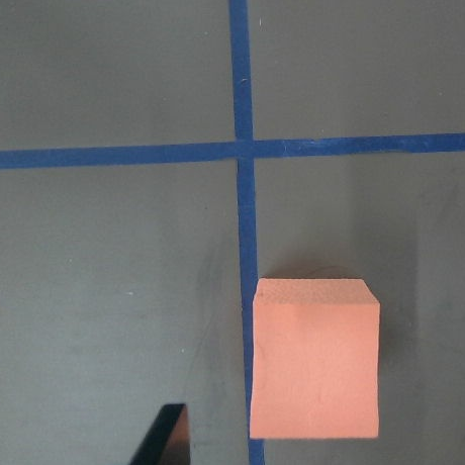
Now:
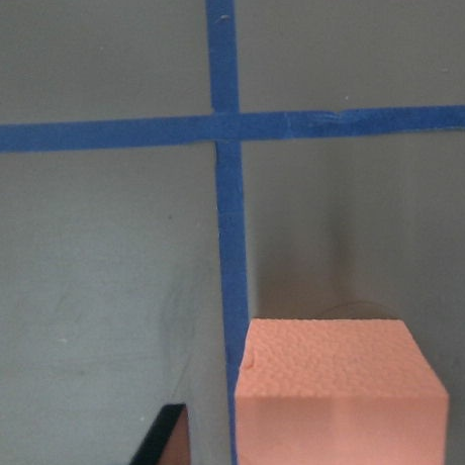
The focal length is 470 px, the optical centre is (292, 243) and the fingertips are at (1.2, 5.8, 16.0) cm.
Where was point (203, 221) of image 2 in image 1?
[228, 211]
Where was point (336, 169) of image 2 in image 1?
[316, 177]
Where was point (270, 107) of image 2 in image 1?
[273, 136]
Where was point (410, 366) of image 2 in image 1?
[361, 295]
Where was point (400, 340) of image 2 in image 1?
[358, 286]
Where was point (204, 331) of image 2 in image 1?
[227, 287]
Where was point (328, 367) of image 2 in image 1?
[309, 296]
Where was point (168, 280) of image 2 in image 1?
[203, 251]
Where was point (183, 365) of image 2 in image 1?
[212, 311]
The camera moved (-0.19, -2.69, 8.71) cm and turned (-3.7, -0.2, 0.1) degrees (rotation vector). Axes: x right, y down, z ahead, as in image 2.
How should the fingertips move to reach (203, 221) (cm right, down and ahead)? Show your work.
Same point in image 1: (228, 211)
Lens distortion: small
With the camera's turn undone = (228, 211) rotated by (3.7, 0.2, -0.1) degrees = (229, 180)
Shift in y = 180 − 221 = -41 px
Pixels from centre = 180 − 243 = -63 px
Depth = (focal length × move down − pixels from centre × move ahead) ÷ shift = (470 × (-2.69) − (-63) × 8.71) ÷ (-41) = (-1264.3 − (-548.73)) ÷ (-41) = -715.57 ÷ (-41) = 17.5 cm
Right of the camera = (x − centre x) × depth ÷ focal length = (203 − 292) × 17.5 ÷ 470 = -3.3 cm
Down from the camera = (y − centre y) × depth ÷ focal length = (221 − 243) × 17.5 ÷ 470 = -0.8 cm
Offset = (right, down, depth) − fingertips = (-3.3, -0.8, 17.5) − (1.2, 5.8, 16.0) = (-4.5, -6.6, 1.5) cm
Between the fingers? no
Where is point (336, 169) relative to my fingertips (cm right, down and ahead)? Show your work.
Same point in image 1: (316, 177)
Lens distortion: small
With the camera's turn undone = (316, 177) rotated by (3.7, 0.2, -0.1) degrees = (318, 146)
Shift in y = 146 − 169 = -23 px
Pixels from centre = 146 − 243 = -97 px
Depth = (focal length × move down − pixels from centre × move ahead) ÷ shift = (470 × (-2.69) − (-97) × 8.71) ÷ (-23) = (-1264.3 − (-844.87)) ÷ (-23) = -419.43 ÷ (-23) = 18.2 cm
Right of the camera = (x − centre x) × depth ÷ focal length = (336 − 292) × 18.2 ÷ 470 = 1.7 cm
Down from the camera = (y − centre y) × depth ÷ focal length = (169 − 243) × 18.2 ÷ 470 = -2.9 cm
Offset = (right, down, depth) − fingertips = (1.7, -2.9, 18.2) − (1.2, 5.8, 16.0) = (0.5, -8.7, 2.2) cm
Between the fingers? no
